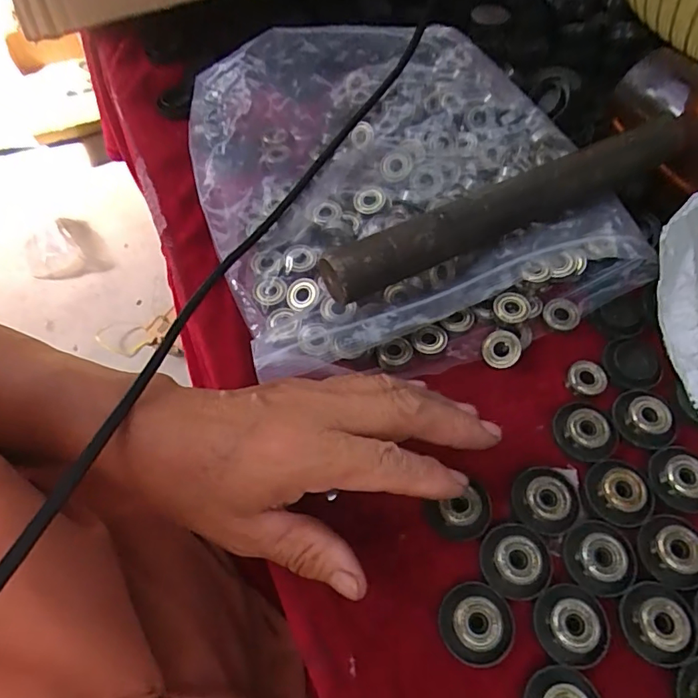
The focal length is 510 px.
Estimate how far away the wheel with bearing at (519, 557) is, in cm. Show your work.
Opposite edges: (515, 523), (515, 600)
Real size ≈ 3.6 cm
Size in pixels = 600 − 523 = 77 px
Depth = focal length × real size ÷ size in pixels = 510 × 3.6 ÷ 77 = 23.8 cm
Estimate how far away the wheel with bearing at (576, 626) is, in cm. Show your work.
Opposite edges: (571, 584), (571, 666)
Real size ≈ 3.7 cm
Size in pixels = 666 − 584 = 82 px
Depth = focal length × real size ÷ size in pixels = 510 × 3.7 ÷ 82 = 23.0 cm
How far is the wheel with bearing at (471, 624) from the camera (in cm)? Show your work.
Opposite edges: (476, 581), (476, 667)
Real size ≈ 3.8 cm
Size in pixels = 667 − 581 = 86 px
Depth = focal length × real size ÷ size in pixels = 510 × 3.8 ÷ 86 = 22.5 cm
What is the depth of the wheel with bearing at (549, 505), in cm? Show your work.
Opposite edges: (510, 500), (580, 500)
Real size ≈ 3.5 cm
Size in pixels = 580 − 510 = 70 px
Depth = focal length × real size ÷ size in pixels = 510 × 3.5 ÷ 70 = 25.5 cm
